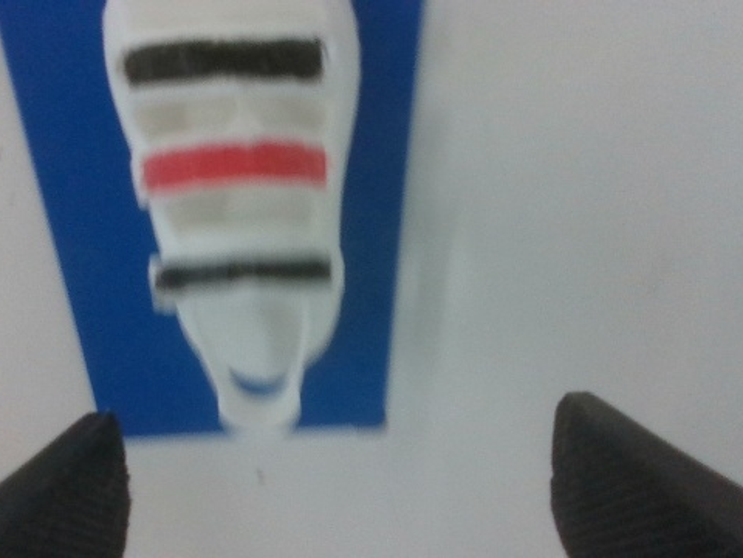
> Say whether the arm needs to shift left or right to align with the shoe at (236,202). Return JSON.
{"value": "left"}
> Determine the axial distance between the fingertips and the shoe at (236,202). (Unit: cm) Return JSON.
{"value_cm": 6.2}
